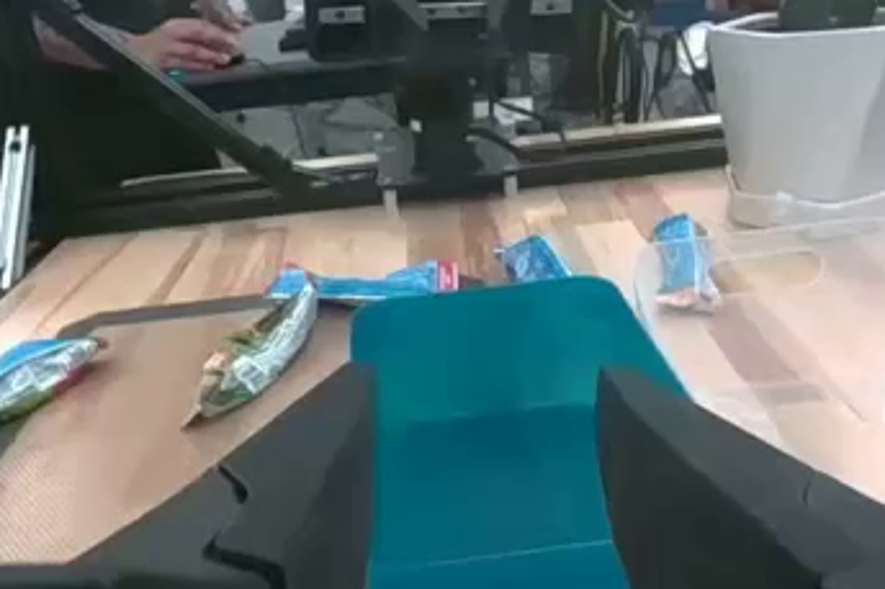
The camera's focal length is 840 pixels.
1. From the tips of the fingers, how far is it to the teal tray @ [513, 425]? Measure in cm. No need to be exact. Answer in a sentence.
The gap from the gripper tips to the teal tray @ [513, 425] is around 32 centimeters.
